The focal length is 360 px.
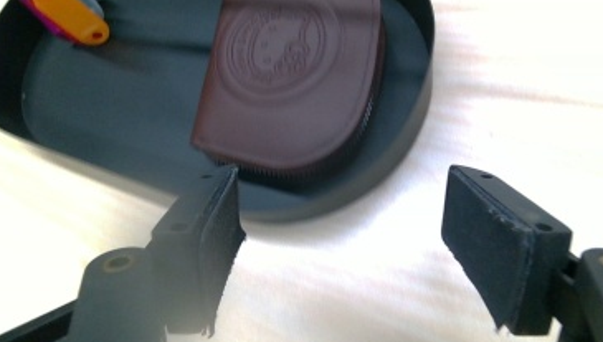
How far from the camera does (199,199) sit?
8.4cm

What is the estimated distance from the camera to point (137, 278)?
0.06m

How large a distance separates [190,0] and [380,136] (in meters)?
0.17

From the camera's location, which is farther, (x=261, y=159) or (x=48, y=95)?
(x=48, y=95)

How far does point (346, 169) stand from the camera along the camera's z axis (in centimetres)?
16.4

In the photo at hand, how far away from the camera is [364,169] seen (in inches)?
6.37

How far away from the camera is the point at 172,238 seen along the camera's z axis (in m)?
0.07

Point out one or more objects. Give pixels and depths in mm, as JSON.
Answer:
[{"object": "pouch", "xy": [294, 70], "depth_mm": 162}, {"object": "orange tag", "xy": [71, 12], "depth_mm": 232}]

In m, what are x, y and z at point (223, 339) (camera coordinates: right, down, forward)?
(-0.035, 0.075, 0.161)

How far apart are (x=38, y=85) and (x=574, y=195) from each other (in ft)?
1.08

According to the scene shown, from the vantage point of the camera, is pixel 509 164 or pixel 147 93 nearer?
pixel 509 164

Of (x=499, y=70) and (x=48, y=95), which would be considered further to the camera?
(x=48, y=95)

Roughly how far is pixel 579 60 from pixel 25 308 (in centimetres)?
30.4

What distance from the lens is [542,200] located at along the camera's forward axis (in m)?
0.14

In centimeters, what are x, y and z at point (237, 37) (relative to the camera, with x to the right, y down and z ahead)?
(-3.1, -6.5, 17.5)

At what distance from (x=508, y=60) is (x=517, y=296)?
0.430ft

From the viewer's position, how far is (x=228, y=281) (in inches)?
6.64

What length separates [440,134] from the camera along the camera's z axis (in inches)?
6.35
